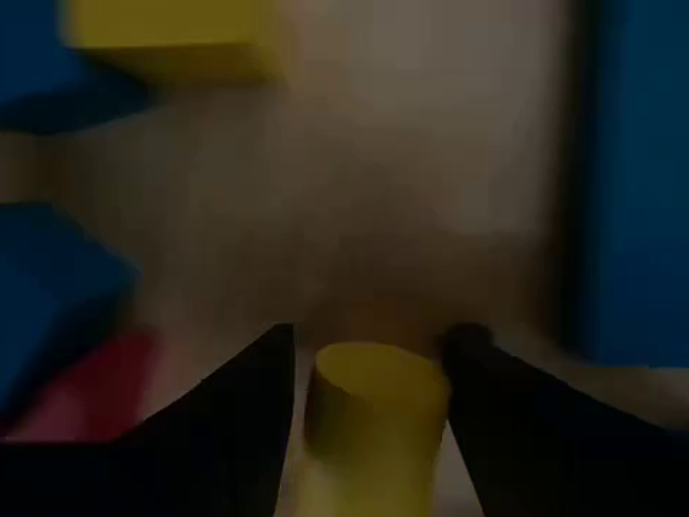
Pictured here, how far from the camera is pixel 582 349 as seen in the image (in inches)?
3.57

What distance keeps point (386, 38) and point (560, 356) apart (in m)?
0.078

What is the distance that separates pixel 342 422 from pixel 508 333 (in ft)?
0.144

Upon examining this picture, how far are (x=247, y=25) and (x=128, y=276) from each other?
6.3cm

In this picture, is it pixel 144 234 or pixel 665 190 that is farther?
pixel 144 234

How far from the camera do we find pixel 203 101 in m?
0.100

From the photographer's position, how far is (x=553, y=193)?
0.098 m

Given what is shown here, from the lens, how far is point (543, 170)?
9.7cm

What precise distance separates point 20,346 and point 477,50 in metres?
0.102

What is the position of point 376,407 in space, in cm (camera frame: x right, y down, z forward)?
(0.6, 2.6, 8.2)

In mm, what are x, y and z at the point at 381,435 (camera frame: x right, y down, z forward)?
(6, 31, 81)

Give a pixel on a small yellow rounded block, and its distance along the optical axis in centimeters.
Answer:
(369, 410), 8.2 centimeters

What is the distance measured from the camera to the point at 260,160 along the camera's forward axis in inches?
3.98

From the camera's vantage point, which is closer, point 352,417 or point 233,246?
point 352,417

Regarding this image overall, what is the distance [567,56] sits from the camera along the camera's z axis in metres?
0.093

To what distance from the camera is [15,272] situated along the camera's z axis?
79mm

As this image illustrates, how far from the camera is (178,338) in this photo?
0.110 meters
